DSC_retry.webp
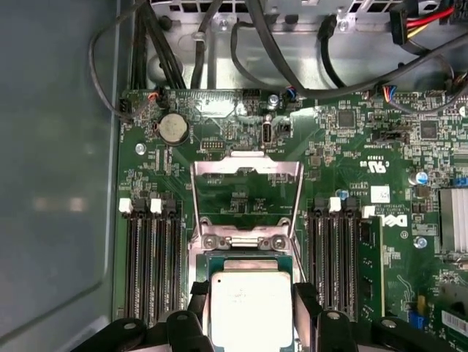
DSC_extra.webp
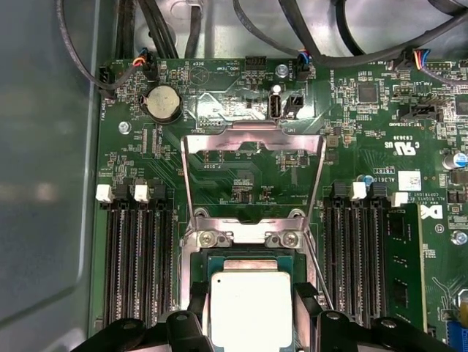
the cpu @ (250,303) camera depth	5.9 inches.
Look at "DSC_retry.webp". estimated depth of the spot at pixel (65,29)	5.8 inches.
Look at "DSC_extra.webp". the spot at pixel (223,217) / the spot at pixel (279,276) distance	1.7 inches.
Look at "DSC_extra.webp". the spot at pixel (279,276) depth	5.9 inches.
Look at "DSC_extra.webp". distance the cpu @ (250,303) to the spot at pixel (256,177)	2.7 inches.
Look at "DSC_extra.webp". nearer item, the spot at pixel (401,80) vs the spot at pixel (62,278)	The spot at pixel (62,278).
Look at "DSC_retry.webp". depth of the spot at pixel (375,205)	7.9 inches.
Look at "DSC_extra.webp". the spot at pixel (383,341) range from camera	3.7 inches.
